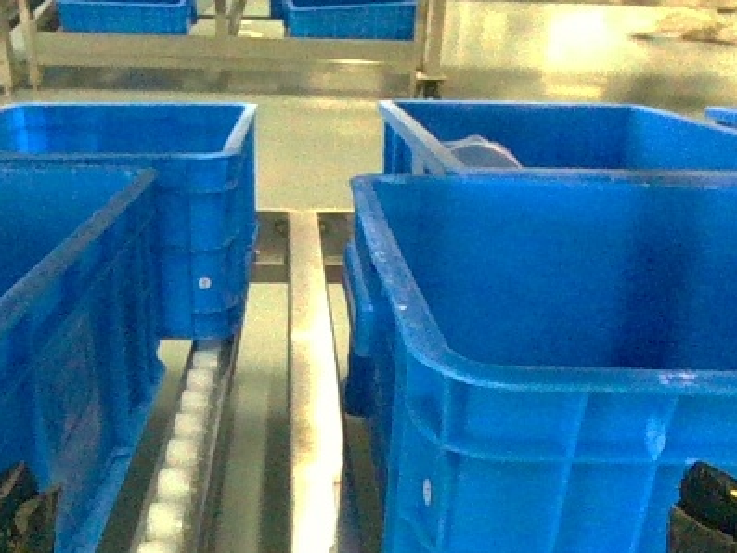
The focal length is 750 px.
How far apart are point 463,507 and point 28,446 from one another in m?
0.182

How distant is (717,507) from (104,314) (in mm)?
380

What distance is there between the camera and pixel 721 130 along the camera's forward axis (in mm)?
840

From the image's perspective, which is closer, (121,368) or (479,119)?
(121,368)

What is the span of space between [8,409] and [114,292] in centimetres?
17.3

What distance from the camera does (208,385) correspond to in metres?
0.577

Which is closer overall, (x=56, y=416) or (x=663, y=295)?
(x=56, y=416)

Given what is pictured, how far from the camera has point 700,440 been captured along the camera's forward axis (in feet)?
0.807

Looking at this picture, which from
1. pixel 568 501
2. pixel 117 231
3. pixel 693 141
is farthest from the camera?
pixel 693 141

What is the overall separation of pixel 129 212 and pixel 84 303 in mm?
117

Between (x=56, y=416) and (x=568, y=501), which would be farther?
(x=56, y=416)

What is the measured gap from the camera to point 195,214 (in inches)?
23.83

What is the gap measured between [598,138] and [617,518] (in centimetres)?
83.8

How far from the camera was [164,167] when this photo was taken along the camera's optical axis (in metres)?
0.585

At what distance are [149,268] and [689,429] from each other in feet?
1.326

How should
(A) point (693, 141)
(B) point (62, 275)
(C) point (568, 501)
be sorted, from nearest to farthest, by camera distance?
(C) point (568, 501), (B) point (62, 275), (A) point (693, 141)

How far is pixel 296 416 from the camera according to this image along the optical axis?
50.3cm

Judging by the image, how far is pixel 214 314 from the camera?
62.8 cm

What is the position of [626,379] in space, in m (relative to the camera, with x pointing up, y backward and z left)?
(-0.032, -0.238, -0.079)

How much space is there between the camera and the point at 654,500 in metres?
0.253

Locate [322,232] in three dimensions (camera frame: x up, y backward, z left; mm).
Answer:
(51, -900, 57)

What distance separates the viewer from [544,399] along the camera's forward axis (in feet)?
0.776

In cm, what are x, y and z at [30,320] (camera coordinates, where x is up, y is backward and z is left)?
(-1.8, -30.0, 14.0)
